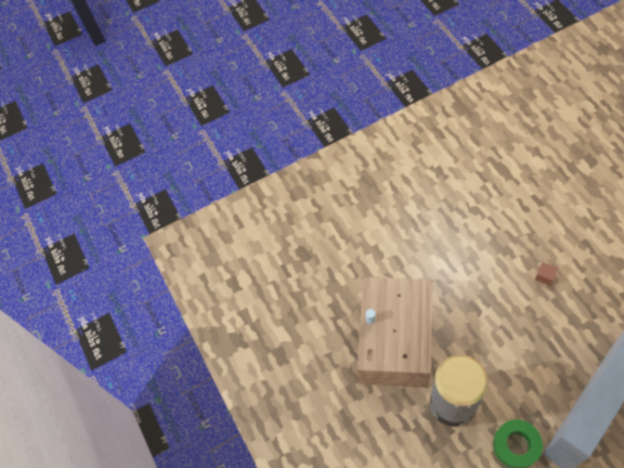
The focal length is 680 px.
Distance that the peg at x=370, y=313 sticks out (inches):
0.9
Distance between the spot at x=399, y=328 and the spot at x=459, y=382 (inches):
5.1
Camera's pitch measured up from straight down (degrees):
30
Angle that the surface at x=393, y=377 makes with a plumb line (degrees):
0
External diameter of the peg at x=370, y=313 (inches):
0.5
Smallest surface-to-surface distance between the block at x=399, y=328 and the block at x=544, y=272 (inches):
6.5
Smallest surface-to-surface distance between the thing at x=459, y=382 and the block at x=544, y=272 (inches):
8.0
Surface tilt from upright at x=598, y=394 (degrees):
89
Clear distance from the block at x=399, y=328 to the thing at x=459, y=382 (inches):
0.3
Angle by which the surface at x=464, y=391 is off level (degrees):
0
